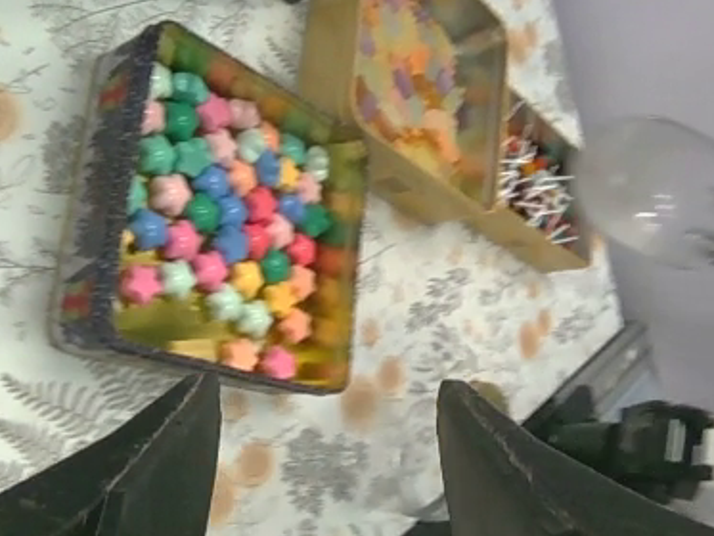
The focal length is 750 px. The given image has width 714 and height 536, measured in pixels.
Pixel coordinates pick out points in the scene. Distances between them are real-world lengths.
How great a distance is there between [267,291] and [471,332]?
0.836 feet

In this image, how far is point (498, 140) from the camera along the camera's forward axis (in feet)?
2.07

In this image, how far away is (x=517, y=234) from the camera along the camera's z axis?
0.68m

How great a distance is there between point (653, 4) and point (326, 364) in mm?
621

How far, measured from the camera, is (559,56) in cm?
86.9

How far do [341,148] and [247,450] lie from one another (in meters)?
0.20

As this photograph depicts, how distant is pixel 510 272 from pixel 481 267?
0.162 feet

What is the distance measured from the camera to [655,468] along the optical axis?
0.64 meters

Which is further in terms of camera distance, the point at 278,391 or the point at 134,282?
the point at 278,391

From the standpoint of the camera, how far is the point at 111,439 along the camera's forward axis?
0.11 metres

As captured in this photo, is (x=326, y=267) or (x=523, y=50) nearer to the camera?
(x=326, y=267)

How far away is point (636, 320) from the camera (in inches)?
37.51

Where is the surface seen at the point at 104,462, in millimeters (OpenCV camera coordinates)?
(-33, 25, 95)

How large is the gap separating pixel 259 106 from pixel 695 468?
470 mm

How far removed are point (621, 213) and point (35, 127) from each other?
0.29 meters

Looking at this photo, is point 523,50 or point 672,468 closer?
point 672,468

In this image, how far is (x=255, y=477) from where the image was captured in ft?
1.50

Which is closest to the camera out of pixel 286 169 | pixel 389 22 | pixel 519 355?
pixel 286 169

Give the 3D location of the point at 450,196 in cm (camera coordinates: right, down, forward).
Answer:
(7.0, -5.3, 56.8)

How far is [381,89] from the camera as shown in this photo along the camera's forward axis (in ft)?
1.91

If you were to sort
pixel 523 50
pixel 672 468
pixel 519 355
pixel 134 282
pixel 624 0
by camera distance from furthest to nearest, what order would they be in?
pixel 624 0 → pixel 523 50 → pixel 519 355 → pixel 672 468 → pixel 134 282

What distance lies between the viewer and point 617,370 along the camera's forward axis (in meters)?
0.89

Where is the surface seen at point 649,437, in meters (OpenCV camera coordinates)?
(0.255, 0.148, 0.654)
